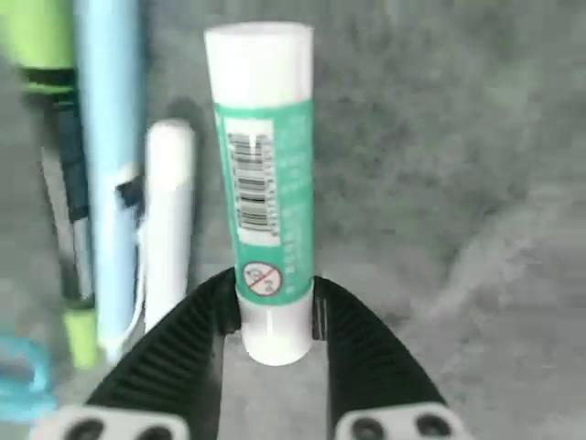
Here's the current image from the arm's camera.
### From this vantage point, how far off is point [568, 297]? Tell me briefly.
It's 5.3 inches away.

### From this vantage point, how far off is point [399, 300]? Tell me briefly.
It's 5.4 inches away.

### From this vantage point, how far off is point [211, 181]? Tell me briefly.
It's 4.6 inches away.

